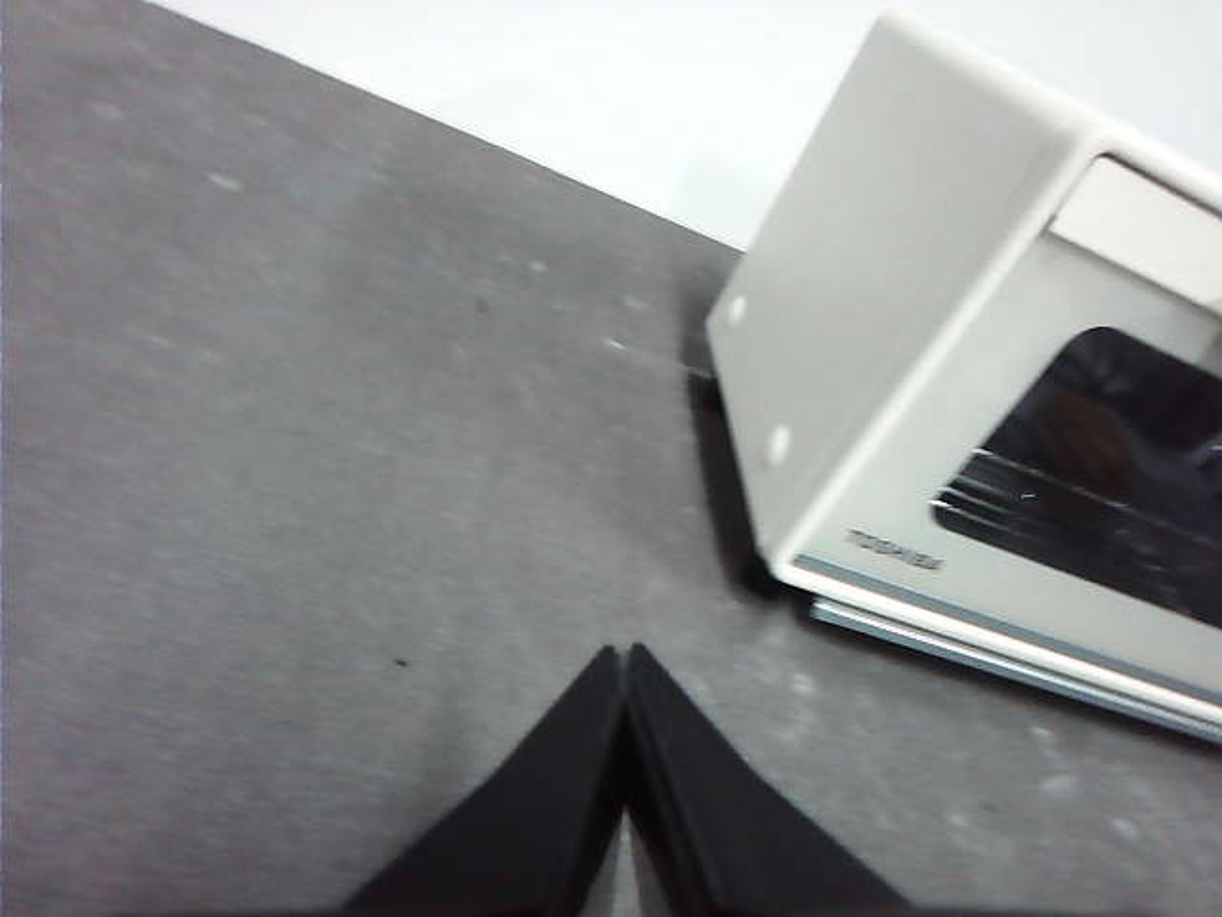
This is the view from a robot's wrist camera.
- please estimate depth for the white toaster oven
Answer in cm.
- Somewhere near 27.5 cm.
